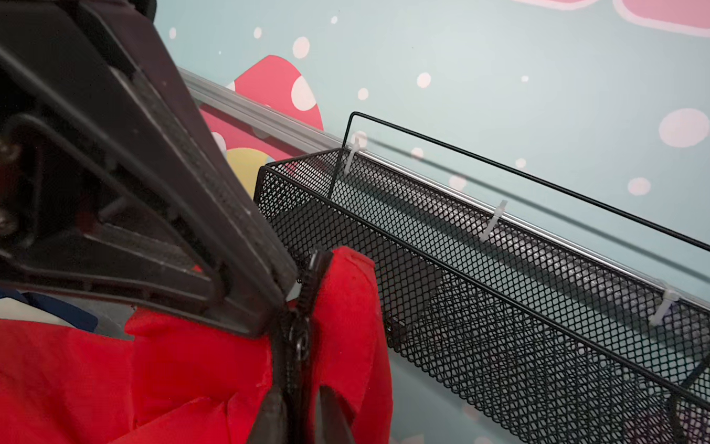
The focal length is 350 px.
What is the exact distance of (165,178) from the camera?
7.0 cm

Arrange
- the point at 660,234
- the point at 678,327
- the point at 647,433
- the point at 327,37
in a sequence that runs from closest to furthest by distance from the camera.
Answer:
the point at 647,433, the point at 678,327, the point at 660,234, the point at 327,37

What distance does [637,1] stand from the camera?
35.8cm

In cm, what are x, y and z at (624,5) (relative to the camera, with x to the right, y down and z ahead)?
(24.3, -18.6, 36.1)

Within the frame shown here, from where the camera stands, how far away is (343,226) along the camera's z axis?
0.284 m

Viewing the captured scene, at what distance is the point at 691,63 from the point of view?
0.349 m

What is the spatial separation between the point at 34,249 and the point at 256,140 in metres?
0.475

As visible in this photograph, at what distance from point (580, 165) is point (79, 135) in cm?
42.5

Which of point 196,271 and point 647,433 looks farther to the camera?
point 647,433

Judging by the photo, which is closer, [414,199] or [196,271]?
[196,271]

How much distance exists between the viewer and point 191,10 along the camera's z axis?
554 mm

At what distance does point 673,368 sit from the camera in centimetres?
34.6

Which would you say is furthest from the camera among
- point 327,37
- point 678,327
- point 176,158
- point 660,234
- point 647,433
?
point 327,37

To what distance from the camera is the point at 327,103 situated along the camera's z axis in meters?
0.482

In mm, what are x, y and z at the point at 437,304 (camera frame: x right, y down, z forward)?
(57, 54, 264)

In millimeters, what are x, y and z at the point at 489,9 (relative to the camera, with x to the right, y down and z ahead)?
(140, -213, 401)

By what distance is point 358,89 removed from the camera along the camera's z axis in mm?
463

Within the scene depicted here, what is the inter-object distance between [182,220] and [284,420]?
0.051m

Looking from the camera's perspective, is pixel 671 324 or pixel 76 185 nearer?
pixel 76 185

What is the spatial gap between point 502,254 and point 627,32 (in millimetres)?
219

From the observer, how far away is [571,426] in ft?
0.801

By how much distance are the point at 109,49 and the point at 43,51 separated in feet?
0.060

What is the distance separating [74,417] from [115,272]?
0.216m
